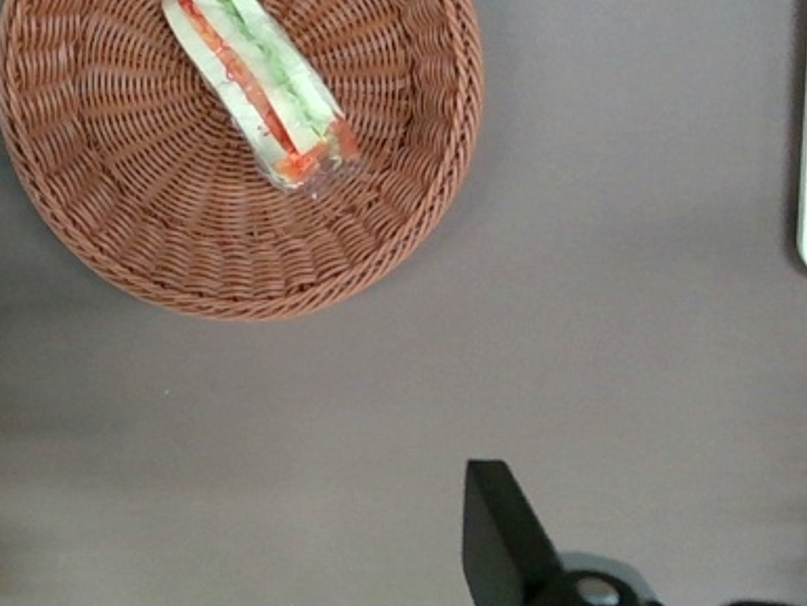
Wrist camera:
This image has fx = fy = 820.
### What lateral offset separates the reddish-brown wicker basket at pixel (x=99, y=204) from the gripper's fingertips? Answer in centimetres.
left: 11.4 cm

### how far away is the reddish-brown wicker basket from the camera in this shot
Answer in centimetres.
53.8 cm

### What forward advance puts the fingertips level with the sandwich? Answer in centimetres.
29.7 cm

